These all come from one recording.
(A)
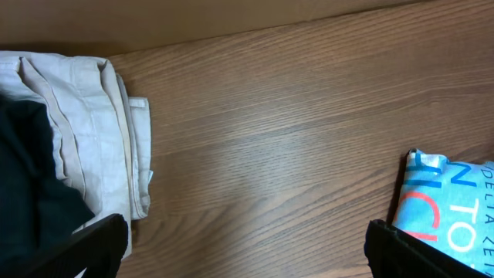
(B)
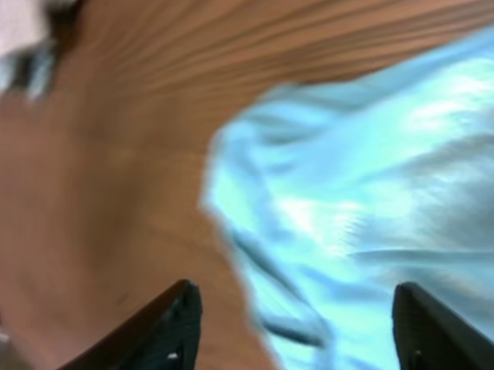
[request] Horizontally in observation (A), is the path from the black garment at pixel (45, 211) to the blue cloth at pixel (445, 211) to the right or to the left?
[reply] Right
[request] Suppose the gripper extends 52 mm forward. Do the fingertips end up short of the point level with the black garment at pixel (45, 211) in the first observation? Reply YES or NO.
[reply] YES
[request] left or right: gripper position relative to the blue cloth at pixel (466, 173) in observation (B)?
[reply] Left
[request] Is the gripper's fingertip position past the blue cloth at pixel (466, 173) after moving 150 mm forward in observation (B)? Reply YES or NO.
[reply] YES
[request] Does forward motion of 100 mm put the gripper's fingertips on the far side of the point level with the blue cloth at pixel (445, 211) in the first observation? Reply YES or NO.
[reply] NO
